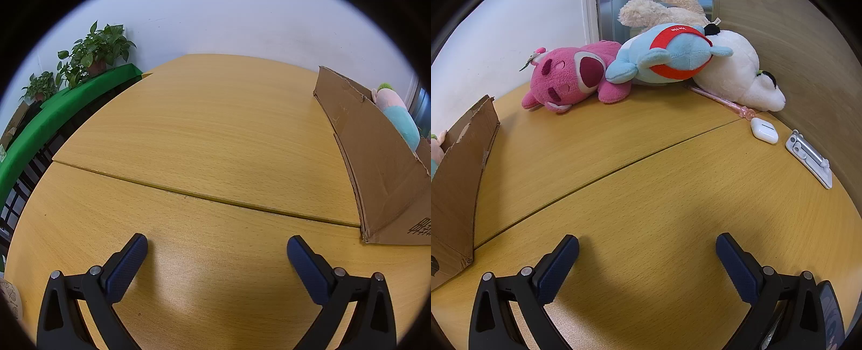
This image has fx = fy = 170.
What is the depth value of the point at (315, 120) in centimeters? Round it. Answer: Maybe 22 centimetres.
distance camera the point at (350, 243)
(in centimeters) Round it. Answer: It's 11 centimetres away.
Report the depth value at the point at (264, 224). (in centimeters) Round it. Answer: It's roughly 12 centimetres from the lens.
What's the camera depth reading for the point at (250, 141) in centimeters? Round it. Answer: About 18 centimetres from the camera.
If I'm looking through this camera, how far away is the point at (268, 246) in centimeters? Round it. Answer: Somewhere near 11 centimetres.
